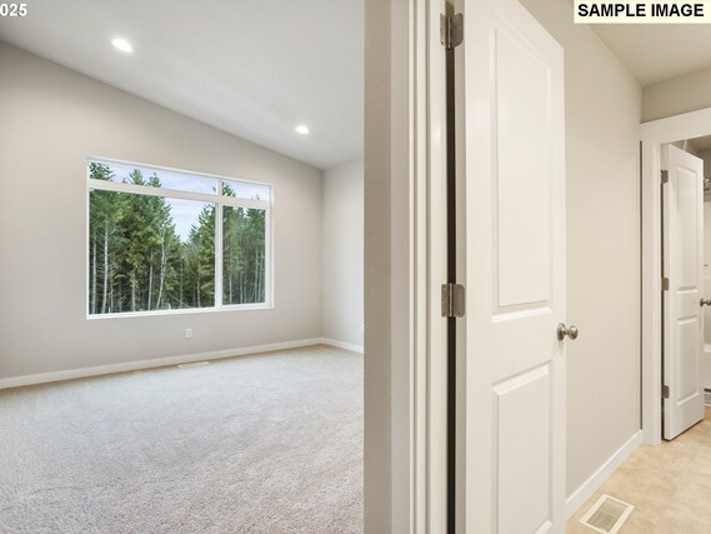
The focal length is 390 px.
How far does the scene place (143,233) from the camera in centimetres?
477

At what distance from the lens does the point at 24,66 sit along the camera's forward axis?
399 cm

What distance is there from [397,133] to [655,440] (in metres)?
2.80

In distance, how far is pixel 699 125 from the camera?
7.78 ft

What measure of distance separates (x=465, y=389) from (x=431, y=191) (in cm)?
55

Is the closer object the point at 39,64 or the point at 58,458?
the point at 58,458

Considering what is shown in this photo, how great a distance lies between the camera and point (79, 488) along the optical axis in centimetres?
210

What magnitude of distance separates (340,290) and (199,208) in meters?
2.21

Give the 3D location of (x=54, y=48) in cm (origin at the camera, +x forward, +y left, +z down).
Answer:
(388, 288, -210)

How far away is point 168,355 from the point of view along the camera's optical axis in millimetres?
4799

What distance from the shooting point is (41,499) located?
6.57 ft

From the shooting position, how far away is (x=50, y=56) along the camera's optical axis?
4.05 meters

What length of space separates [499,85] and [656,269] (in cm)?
210

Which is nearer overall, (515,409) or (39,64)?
(515,409)

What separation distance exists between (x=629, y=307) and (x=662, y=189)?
2.82 ft

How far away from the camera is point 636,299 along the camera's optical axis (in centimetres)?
251

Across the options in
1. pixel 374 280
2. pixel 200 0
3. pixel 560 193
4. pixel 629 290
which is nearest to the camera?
pixel 374 280

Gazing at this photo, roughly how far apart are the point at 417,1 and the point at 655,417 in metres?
2.89

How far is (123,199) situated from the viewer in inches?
183

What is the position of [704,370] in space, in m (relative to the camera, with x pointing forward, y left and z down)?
(3.53, -3.23, 0.96)

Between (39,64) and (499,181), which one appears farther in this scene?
(39,64)

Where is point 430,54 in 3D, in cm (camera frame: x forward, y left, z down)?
(105, -20, -57)

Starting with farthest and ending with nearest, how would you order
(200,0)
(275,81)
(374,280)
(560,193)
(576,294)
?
(275,81) > (200,0) > (576,294) > (560,193) > (374,280)
